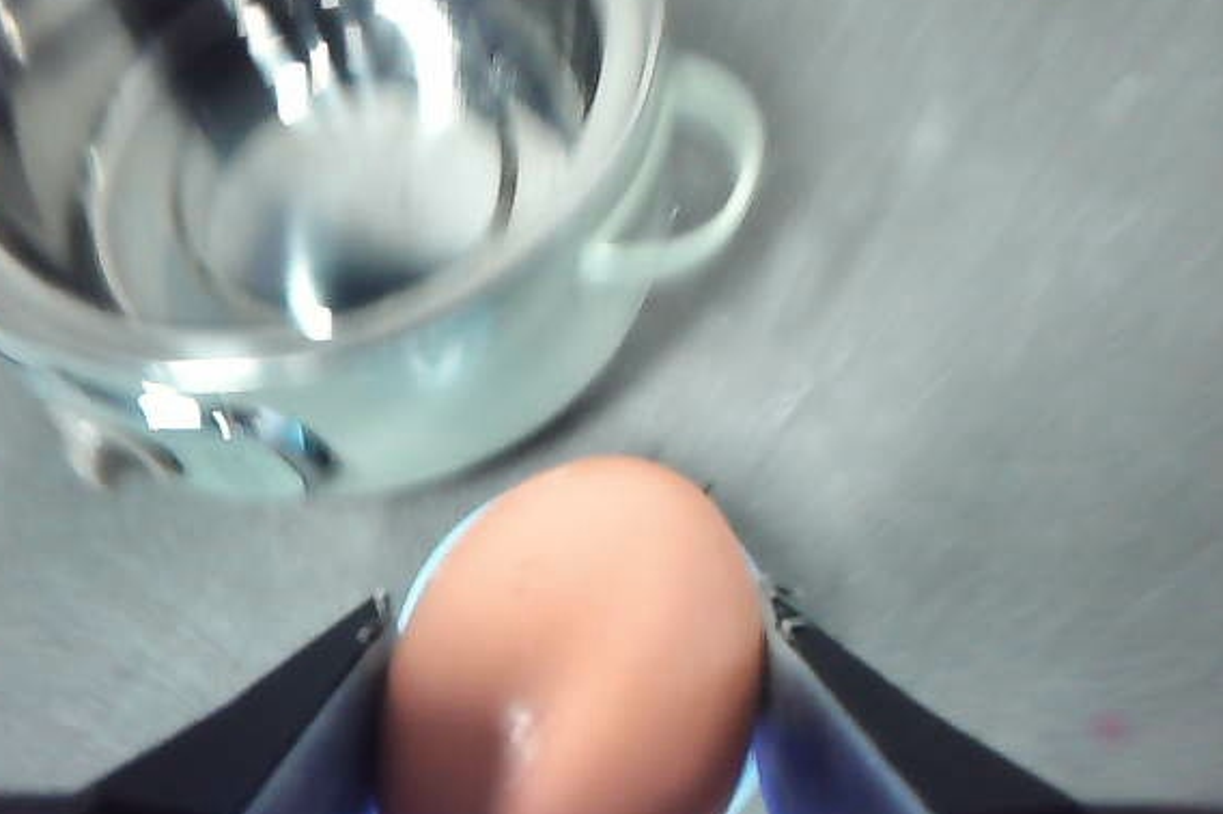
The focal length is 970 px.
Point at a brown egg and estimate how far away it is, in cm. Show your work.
Position in the image: (582, 657)
Endpoints: (390, 678), (751, 729)
Size in the image = sqrt((751 - 390)^2 + (729 - 678)^2) = 365 px
True size ≈ 4.2 cm
Depth = focal length * true size / size in the image = 970 * 4.2 / 365 = 11.2 cm
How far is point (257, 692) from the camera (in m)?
0.098
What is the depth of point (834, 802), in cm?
10.1
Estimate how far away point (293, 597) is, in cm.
36.5
